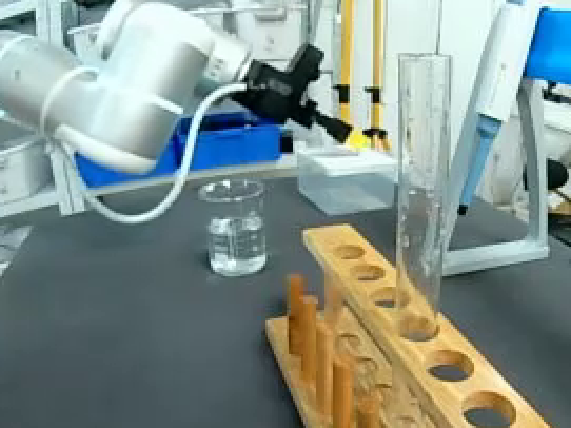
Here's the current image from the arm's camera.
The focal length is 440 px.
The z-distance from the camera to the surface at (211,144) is 1762 mm.
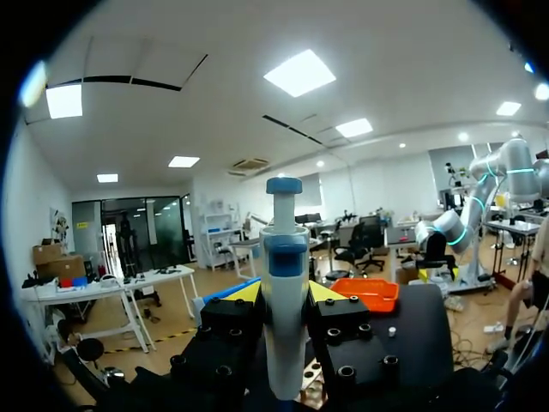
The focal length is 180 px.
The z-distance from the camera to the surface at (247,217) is 3183 mm.
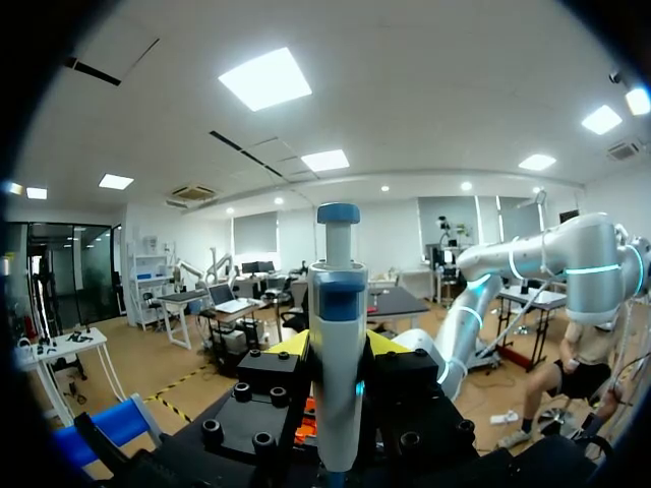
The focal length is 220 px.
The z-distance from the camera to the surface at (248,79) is 1125 mm.
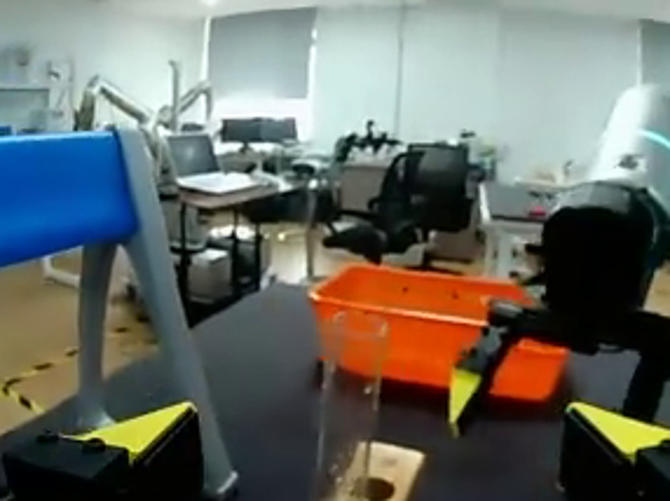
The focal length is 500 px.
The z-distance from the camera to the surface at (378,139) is 4657 mm.
